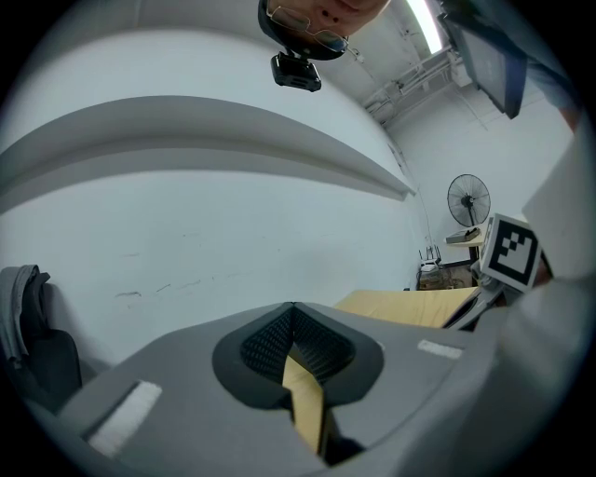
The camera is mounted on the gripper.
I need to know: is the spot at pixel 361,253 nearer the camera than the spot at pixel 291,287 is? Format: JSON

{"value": false}

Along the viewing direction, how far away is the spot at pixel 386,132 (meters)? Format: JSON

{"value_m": 2.000}

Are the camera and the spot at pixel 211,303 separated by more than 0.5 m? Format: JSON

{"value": false}

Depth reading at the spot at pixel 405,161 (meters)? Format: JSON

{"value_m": 1.965}

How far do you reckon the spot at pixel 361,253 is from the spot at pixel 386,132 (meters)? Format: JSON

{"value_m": 2.745}

